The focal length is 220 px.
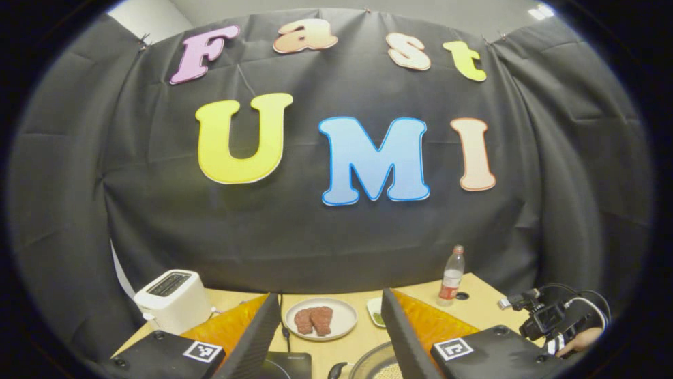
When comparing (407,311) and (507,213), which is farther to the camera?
(507,213)

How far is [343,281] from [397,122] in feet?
2.140

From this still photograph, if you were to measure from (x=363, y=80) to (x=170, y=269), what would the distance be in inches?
44.22

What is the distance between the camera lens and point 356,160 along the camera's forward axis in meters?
0.684

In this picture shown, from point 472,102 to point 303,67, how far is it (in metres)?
0.727

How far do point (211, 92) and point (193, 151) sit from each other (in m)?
0.268

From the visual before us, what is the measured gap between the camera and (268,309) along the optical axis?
116mm

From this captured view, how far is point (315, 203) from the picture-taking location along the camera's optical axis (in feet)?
2.211

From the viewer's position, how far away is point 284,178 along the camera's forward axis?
2.178 feet

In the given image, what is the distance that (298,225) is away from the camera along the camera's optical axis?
2.201 feet

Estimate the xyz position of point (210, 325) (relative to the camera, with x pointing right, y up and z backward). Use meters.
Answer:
(-0.069, -0.084, -0.082)

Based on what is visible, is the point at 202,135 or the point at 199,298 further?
the point at 202,135

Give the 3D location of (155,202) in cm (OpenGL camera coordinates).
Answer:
(-66.1, -4.4, -59.5)

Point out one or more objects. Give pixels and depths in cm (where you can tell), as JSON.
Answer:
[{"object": "white toaster", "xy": [172, 300], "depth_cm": 33.6}, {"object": "water bottle", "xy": [451, 276]}]

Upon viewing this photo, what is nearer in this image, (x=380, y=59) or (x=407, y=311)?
(x=407, y=311)

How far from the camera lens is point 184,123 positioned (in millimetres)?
614

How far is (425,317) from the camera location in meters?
0.098

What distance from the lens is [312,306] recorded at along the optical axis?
0.596 m
